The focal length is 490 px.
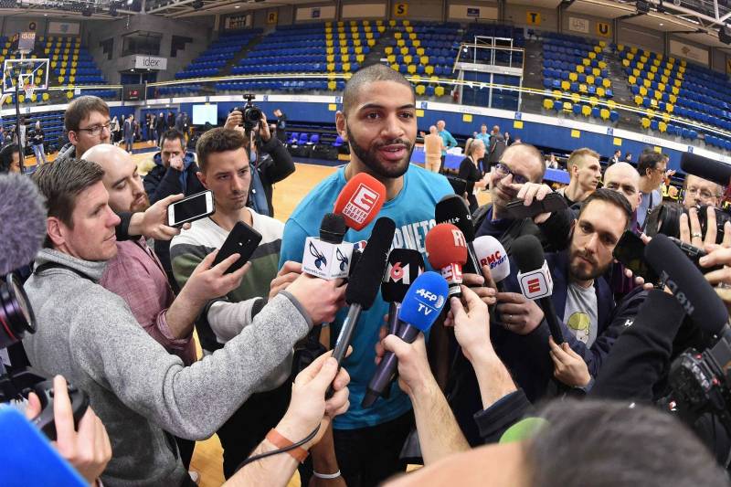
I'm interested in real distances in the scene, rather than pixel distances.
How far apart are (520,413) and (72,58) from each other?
26347 millimetres

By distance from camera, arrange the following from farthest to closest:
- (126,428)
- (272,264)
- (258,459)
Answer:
(272,264)
(126,428)
(258,459)

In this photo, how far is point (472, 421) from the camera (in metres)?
1.56

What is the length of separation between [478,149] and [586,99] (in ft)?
29.3

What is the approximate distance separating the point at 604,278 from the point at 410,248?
883 millimetres

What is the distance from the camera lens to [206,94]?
16.7 m

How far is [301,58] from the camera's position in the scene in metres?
17.6

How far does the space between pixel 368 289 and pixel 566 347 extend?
0.67m

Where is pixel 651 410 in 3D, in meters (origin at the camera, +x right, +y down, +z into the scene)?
(0.27, 0.16, 0.47)

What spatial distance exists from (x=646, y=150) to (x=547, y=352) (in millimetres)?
3263

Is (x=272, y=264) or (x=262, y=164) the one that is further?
(x=262, y=164)

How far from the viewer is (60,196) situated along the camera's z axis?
1364mm

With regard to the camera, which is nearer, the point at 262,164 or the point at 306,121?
the point at 262,164

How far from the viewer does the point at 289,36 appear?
19.4m

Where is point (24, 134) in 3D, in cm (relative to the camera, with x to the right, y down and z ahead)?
(-459, -146, 665)

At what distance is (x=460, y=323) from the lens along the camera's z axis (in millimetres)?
1124

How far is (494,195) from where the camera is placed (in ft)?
7.36

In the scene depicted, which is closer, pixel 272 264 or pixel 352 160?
pixel 352 160

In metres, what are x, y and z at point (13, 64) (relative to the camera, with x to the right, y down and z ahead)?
(-10.34, -5.26, 14.51)

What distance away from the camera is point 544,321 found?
1.39 meters

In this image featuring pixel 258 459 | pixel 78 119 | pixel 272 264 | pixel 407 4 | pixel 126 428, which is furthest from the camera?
pixel 407 4

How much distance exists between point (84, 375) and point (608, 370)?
1221 millimetres

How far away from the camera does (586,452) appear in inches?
16.3
